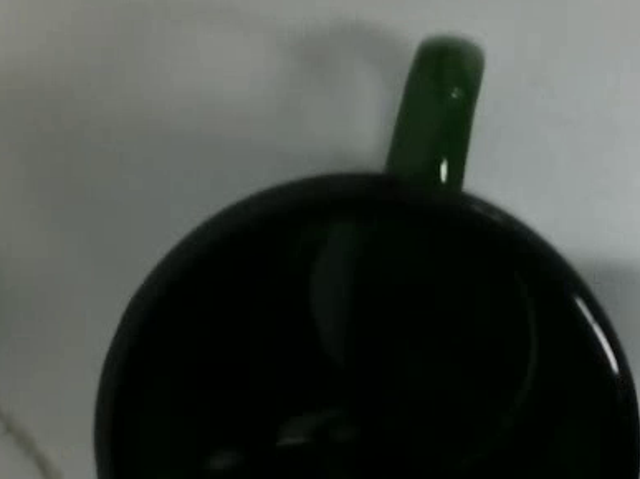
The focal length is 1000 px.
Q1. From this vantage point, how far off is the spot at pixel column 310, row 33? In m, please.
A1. 0.209 m.

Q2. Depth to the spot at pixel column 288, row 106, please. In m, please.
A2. 0.212 m.

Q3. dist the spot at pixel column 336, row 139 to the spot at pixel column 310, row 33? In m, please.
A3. 0.022 m.

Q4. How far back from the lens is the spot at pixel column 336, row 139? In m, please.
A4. 0.211 m.

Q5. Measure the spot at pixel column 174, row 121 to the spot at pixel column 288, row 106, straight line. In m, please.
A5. 0.025 m.

